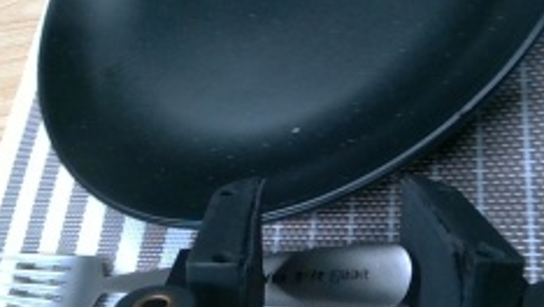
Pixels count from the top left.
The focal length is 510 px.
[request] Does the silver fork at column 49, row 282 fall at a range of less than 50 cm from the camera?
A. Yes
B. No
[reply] A
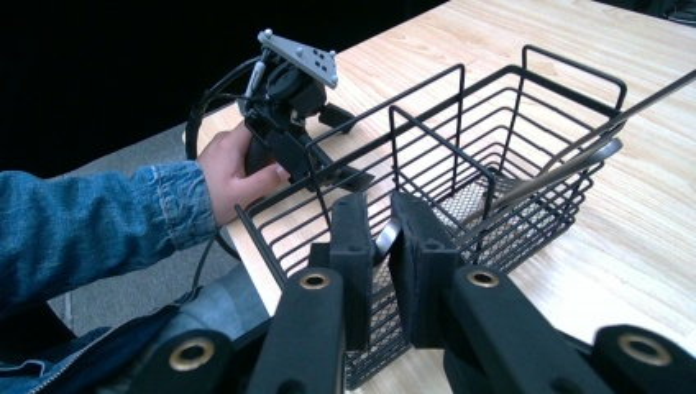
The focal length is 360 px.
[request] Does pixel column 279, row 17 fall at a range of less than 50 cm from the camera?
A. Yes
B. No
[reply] B
